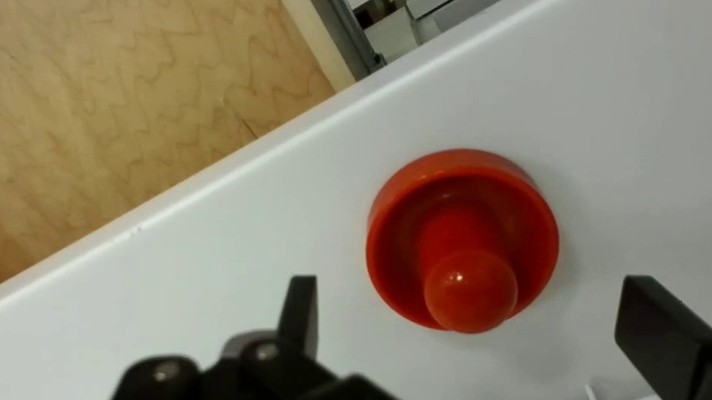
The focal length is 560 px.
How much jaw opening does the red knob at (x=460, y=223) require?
It measures about 7.4 cm.

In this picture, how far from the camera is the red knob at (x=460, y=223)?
Estimated at 20.8 cm.

